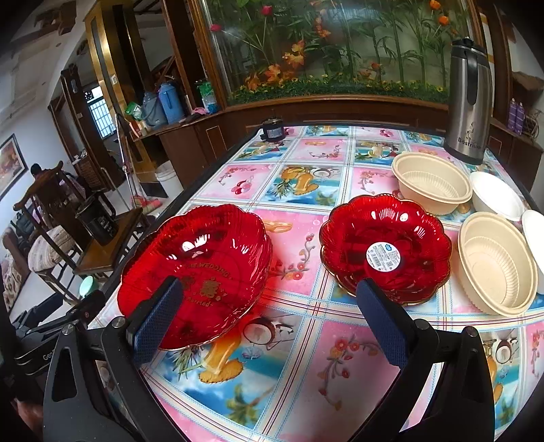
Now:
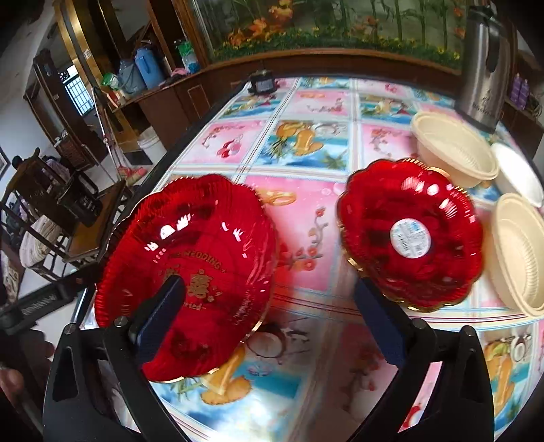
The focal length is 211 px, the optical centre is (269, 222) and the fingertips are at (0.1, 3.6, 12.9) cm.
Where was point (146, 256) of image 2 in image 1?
[167, 266]
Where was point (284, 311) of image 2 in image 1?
[275, 309]
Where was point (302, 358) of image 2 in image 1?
[286, 346]
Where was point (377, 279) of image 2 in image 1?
[352, 287]
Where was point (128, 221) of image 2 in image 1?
[155, 235]
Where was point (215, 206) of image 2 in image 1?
[227, 230]
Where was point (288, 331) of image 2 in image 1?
[277, 324]
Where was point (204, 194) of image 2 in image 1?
[220, 220]
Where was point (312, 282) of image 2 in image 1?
[299, 288]
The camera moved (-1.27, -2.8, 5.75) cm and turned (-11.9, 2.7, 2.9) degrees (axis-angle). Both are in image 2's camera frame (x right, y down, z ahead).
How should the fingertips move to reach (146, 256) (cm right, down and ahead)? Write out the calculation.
Same point in image 1: (167, 266)
Lens distortion: significant, but it mostly cancels in the depth
With the camera's turn undone = (167, 266) rotated by (11.9, -2.7, -2.9) degrees = (158, 227)
Disparity in y = 227 − 256 = -29 px
Pixels from centre = 227 − 222 = 5 px
Depth = (focal length × move down − pixels from centre × move ahead) / disparity = (211 × (-2.8) − 5 × 5.75) / (-29) = (-590.8 − 28.75) / (-29) = -619.55 / (-29) = 21.4 cm
Right of the camera ≈ -14.3 cm
Down from the camera ≈ 4.0 cm
Offset = (right, down, depth) − fingertips = (-14.3, 4.0, 21.4) − (0.1, 3.6, 12.9) = (-14.4, 0.4, 8.5) cm
Between the fingers? no
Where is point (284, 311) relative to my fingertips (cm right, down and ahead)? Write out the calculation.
Same point in image 1: (275, 309)
Lens distortion: small
With the camera's turn undone = (275, 309) rotated by (11.9, -2.7, -2.9) degrees = (268, 261)
Disparity in y = 261 − 311 = -50 px
Pixels from centre = 261 − 222 = 39 px
Depth = (focal length × move down − pixels from centre × move ahead) / disparity = (211 × (-2.8) − 39 × 5.75) / (-50) = (-590.8 − 224.25) / (-50) = -815.05 / (-50) = 16.3 cm
Right of the camera ≈ 1.3 cm
Down from the camera ≈ 7.4 cm
Offset = (right, down, depth) − fingertips = (1.3, 7.4, 16.3) − (0.1, 3.6, 12.9) = (1.2, 3.8, 3.4) cm
Between the fingers? no
